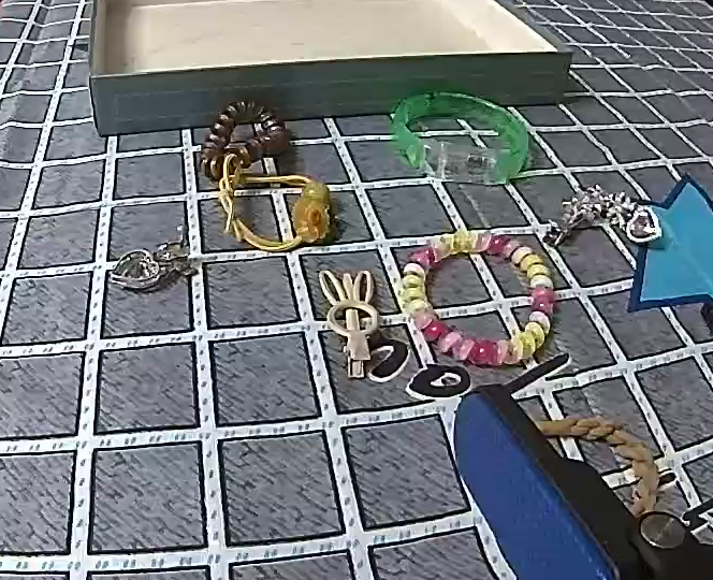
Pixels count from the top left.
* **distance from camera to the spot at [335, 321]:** 24.0 centimetres
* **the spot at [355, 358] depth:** 22.4 centimetres
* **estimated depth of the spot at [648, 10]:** 60.0 centimetres
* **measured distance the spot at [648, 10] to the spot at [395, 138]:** 44.2 centimetres
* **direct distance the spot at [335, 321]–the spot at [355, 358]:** 2.1 centimetres
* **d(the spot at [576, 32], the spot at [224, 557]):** 49.6 centimetres
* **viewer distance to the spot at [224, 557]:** 17.3 centimetres
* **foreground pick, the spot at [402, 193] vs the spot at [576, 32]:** the spot at [402, 193]
